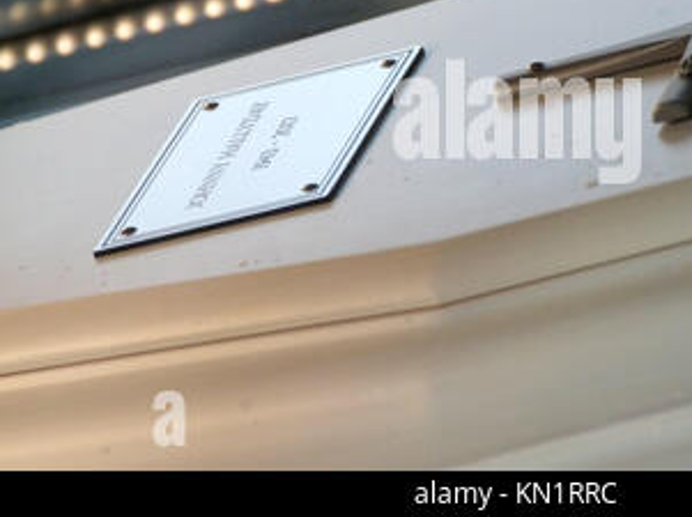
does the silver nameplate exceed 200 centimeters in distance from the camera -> no
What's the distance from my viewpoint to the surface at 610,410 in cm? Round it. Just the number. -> 92
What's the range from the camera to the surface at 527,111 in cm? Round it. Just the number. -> 102
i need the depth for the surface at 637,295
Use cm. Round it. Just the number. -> 93
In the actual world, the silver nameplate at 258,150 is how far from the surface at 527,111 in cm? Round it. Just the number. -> 11
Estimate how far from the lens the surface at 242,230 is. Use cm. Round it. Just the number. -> 100
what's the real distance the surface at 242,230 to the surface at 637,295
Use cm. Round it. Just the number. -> 15
